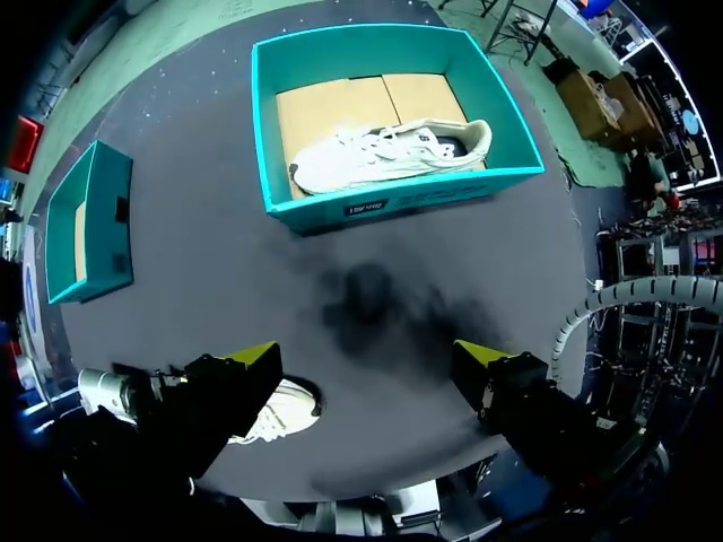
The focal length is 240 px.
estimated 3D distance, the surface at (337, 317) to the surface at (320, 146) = 26 centimetres
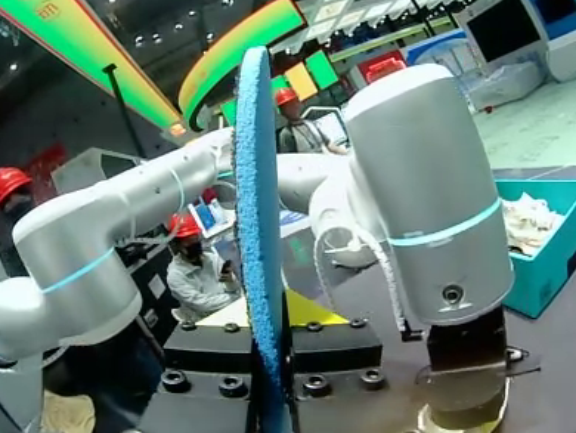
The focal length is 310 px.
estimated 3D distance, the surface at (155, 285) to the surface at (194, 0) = 647 centimetres
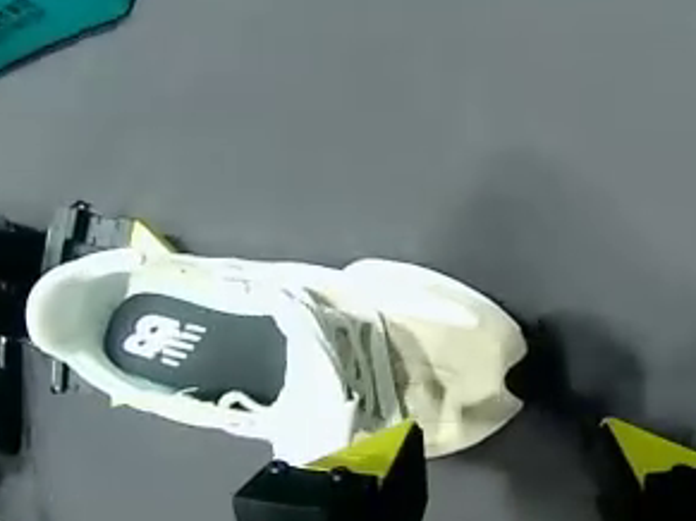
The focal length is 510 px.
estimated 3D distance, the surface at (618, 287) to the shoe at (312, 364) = 17 centimetres
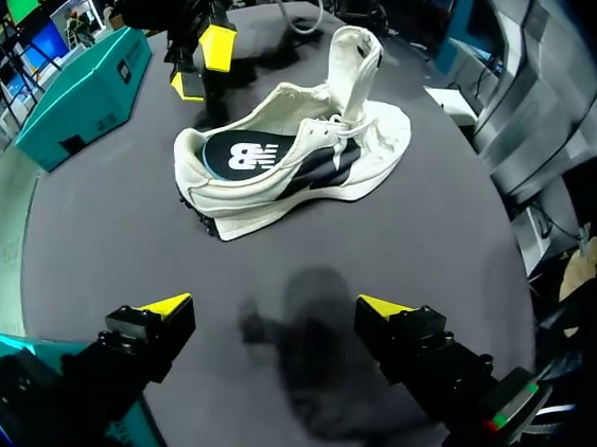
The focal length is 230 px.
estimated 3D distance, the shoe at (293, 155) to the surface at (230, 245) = 13 centimetres
